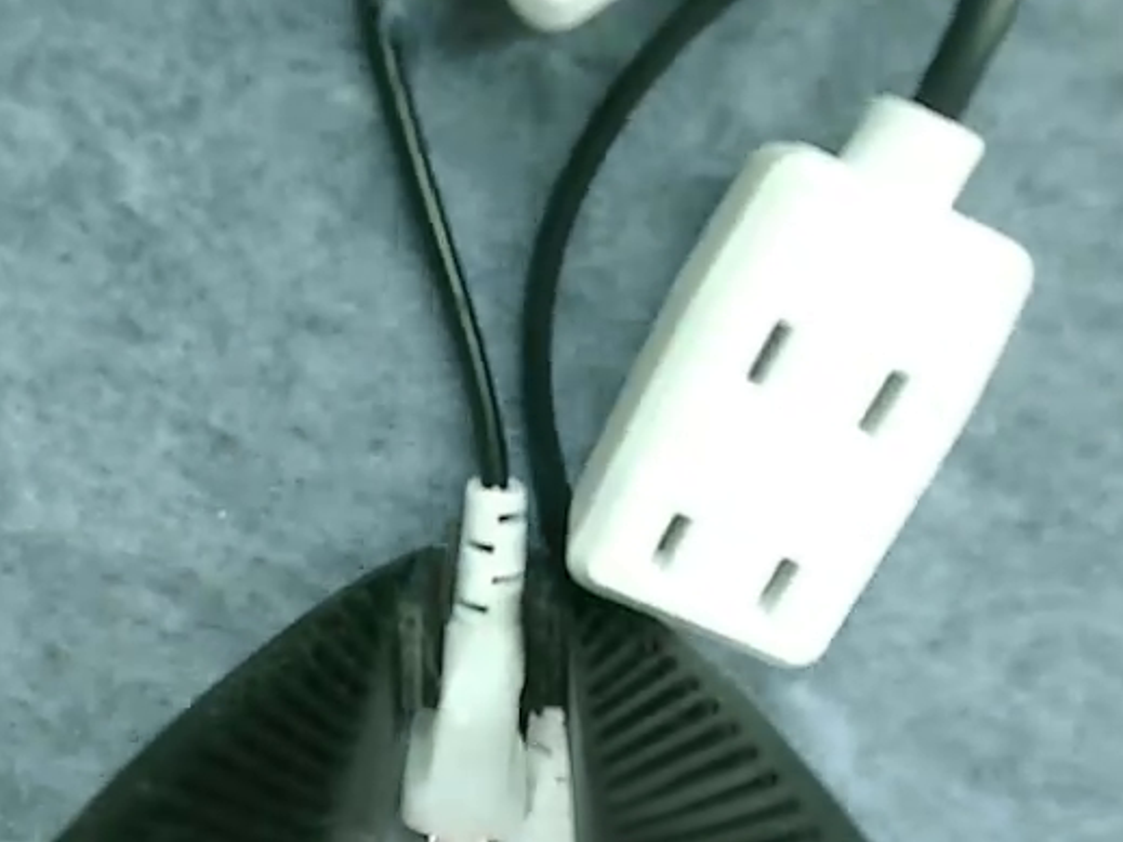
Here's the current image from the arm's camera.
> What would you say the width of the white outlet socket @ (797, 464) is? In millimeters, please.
Close to 31 mm.
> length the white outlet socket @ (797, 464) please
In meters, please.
0.054 m end to end.
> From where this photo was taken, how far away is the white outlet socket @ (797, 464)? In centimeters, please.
About 9.6 cm.
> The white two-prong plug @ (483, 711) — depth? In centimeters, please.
Approximately 11.5 cm.
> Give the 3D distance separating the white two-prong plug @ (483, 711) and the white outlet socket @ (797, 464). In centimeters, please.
Straight line: 4.8 cm.
